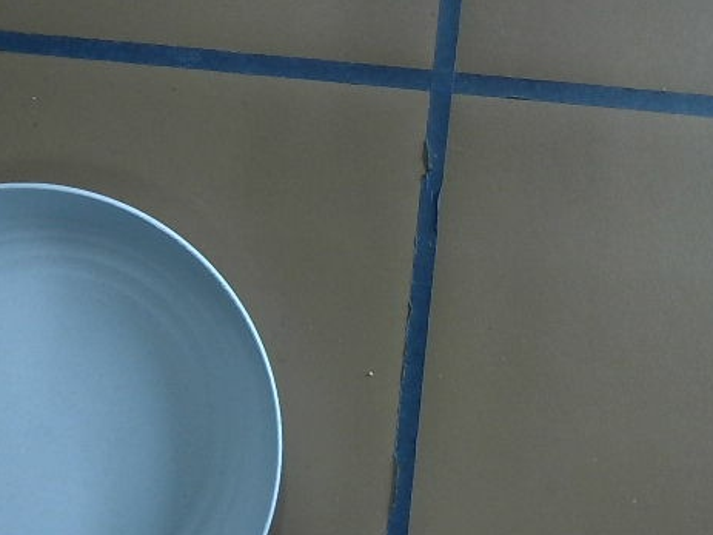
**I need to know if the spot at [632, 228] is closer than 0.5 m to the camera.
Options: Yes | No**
Yes

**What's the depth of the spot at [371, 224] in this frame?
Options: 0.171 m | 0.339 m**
0.339 m

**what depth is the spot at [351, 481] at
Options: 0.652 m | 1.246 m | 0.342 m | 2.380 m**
0.342 m

